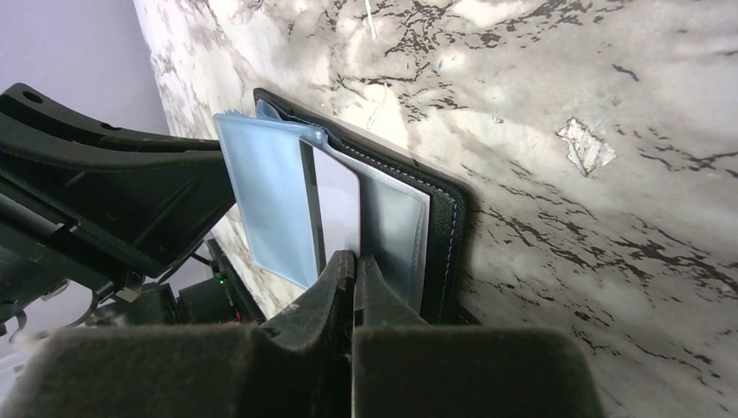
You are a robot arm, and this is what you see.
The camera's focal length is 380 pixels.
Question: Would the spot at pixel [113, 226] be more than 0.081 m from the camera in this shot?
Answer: yes

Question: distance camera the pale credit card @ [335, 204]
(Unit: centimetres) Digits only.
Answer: 15.9

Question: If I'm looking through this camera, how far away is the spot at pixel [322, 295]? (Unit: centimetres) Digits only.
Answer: 9.7

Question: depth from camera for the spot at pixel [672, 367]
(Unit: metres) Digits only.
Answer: 0.073

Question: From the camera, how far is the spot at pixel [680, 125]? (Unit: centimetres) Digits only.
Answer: 6.1

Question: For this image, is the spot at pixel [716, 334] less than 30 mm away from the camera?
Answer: no

